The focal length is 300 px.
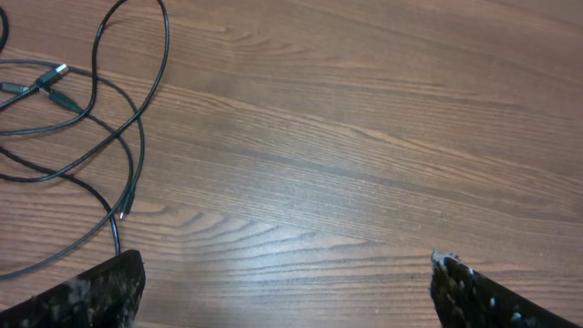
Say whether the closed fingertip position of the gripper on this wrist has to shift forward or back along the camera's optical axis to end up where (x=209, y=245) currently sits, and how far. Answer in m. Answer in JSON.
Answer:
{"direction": "forward", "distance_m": 0.247}

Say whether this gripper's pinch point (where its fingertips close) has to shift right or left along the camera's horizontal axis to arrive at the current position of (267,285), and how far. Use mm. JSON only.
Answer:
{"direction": "left", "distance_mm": 28}

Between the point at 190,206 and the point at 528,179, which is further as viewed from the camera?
the point at 528,179

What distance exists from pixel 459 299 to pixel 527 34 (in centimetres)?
74.7

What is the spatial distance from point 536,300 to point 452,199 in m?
0.173

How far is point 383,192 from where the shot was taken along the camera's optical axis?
1.351ft

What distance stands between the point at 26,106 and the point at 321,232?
0.389 m

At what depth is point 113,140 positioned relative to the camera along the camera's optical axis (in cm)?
36.0

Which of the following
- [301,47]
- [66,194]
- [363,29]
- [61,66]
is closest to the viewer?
[66,194]

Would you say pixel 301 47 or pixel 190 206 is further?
pixel 301 47

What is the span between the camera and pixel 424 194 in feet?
1.391

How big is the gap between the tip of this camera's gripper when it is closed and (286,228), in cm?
27.6

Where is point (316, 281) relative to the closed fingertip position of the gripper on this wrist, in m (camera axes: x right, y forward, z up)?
(0.030, 0.258, -0.106)

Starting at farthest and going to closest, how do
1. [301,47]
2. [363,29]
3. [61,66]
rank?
[363,29] → [301,47] → [61,66]

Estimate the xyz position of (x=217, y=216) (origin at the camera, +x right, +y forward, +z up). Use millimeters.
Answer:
(-90, 356, -62)

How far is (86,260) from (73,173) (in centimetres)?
10.1

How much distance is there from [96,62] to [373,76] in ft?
1.317

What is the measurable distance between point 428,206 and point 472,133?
0.162 m

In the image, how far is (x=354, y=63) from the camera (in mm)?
481

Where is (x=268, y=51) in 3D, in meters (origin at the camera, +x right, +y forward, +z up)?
(-0.037, 0.454, 0.174)

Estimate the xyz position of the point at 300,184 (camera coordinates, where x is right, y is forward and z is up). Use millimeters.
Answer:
(10, 391, -26)

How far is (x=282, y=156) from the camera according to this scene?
39.9 centimetres

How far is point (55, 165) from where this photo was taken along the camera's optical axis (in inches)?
13.27

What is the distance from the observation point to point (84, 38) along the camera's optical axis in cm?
39.8

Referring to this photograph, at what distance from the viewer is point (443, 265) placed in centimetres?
9.1

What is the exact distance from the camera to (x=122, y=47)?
405 mm
